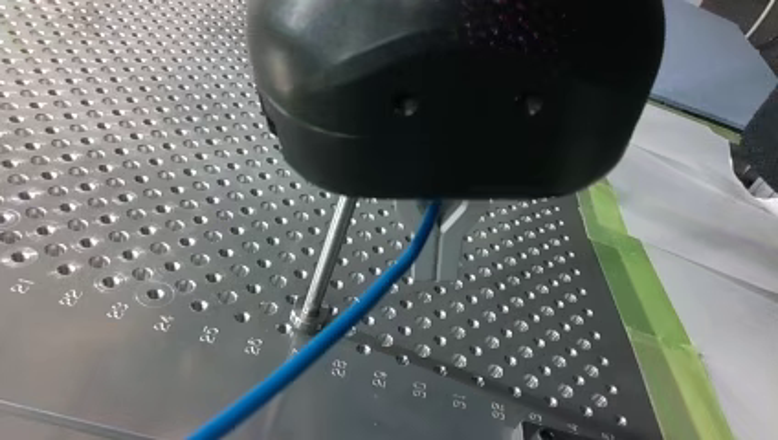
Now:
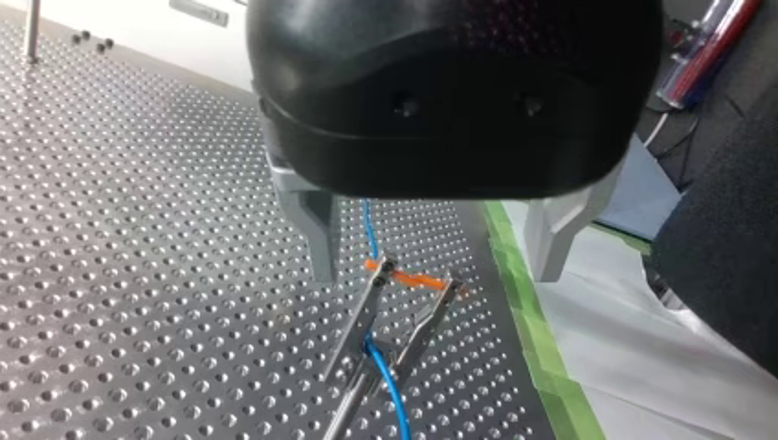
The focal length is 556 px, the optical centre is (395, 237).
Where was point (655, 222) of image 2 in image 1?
[748, 110]
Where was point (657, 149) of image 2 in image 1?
[760, 38]
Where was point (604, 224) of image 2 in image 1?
[691, 112]
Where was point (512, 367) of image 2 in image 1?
[565, 219]
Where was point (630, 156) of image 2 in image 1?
[727, 46]
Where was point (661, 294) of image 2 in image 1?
[750, 185]
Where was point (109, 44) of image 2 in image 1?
out of view
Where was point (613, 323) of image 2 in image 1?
[688, 198]
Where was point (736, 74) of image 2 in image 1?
out of view
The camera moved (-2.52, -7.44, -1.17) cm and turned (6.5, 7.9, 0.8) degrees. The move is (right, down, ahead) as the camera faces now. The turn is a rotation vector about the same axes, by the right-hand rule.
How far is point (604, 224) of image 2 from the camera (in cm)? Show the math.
Same point in image 1: (691, 112)
Lens distortion: small
With the camera's turn undone = (691, 112) rotated by (-6.5, -7.9, -0.8) degrees = (593, 179)
Disparity in y = 179 − 224 = -45 px
Pixels from centre = 179 − 237 = -58 px
Depth = (focal length × move down − pixels from centre × move ahead) / disparity = (556 × (-7.44) − (-58) × (-1.17)) / (-45) = (-4136.64 − 67.86) / (-45) = -4204.5 / (-45) = 93.4 cm
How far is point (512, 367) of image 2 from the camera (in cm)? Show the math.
Same point in image 1: (565, 219)
Lens distortion: small
With the camera's turn undone = (565, 219) rotated by (-6.5, -7.9, -0.8) degrees = (484, 280)
Disparity in y = 280 − 367 = -87 px
Pixels from centre = 280 − 237 = 43 px
Depth = (focal length × move down − pixels from centre × move ahead) / disparity = (556 × (-7.44) − 43 × (-1.17)) / (-87) = (-4136.64 − (-50.31)) / (-87) = -4086.33 / (-87) = 47.0 cm
